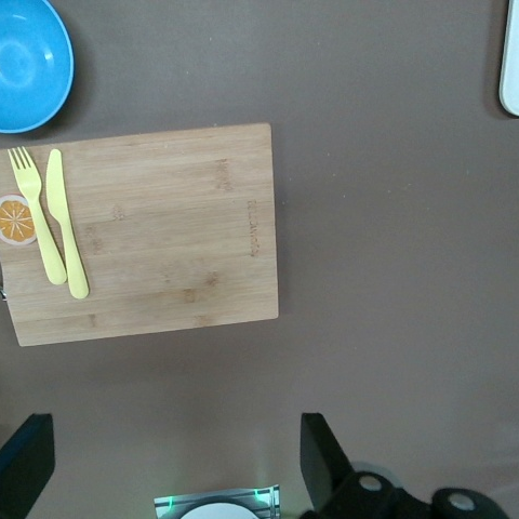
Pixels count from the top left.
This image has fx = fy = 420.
the orange at (10,213) height off gripper centerline, wrist view	Up: 9.2 centimetres
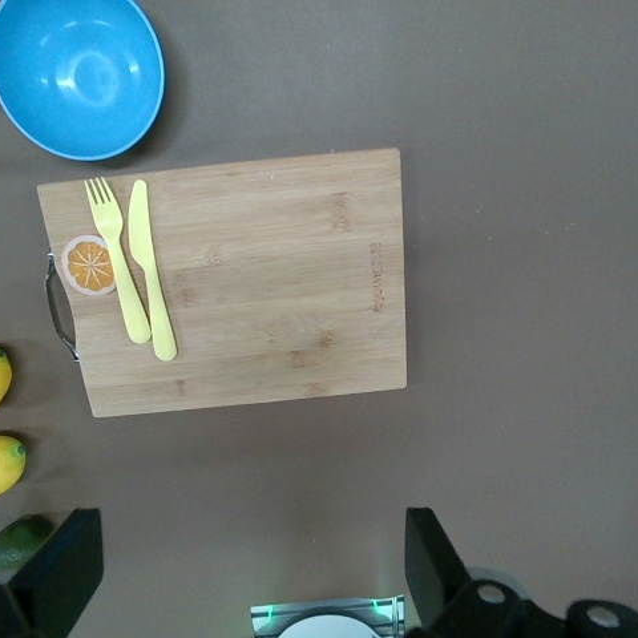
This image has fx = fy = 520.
the orange at (87,265) height off gripper centerline, wrist view	Up: 9.0 centimetres
